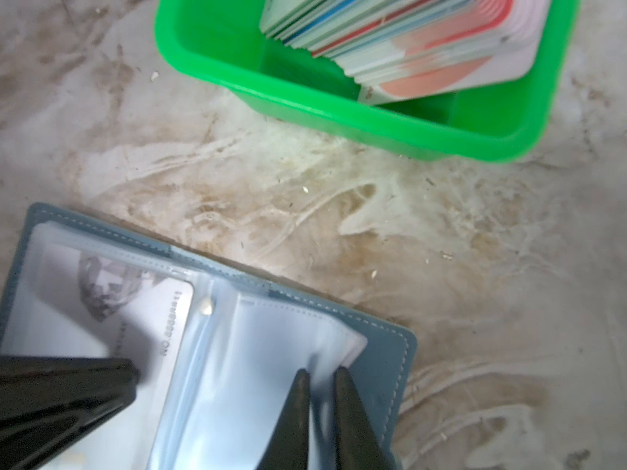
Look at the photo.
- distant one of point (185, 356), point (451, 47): Point (185, 356)
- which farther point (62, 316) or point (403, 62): Point (62, 316)
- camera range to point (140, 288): 10.6 cm
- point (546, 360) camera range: 9.4 cm
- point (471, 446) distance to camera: 9.7 cm
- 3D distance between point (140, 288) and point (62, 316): 3.3 cm
